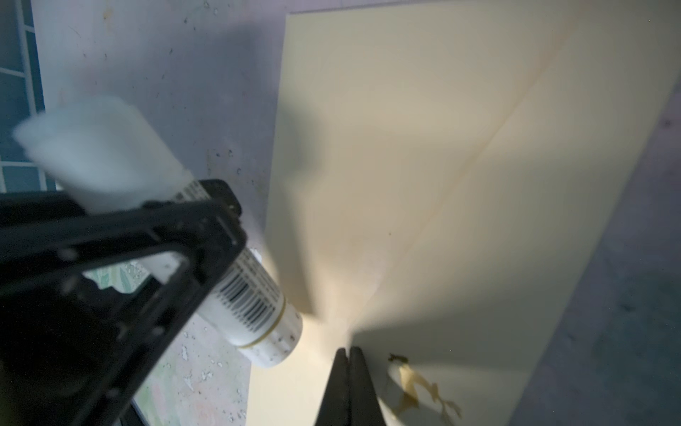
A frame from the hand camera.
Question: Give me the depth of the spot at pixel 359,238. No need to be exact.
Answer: 9 cm or so.

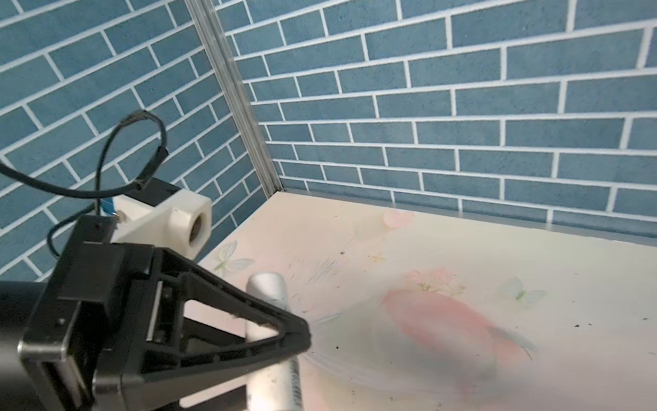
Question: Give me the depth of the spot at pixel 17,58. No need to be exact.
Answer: 50 cm or so.

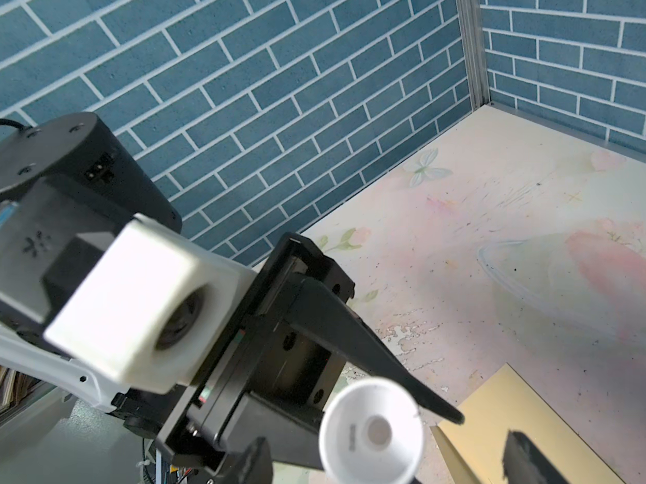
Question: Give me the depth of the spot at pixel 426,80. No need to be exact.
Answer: 75 cm or so.

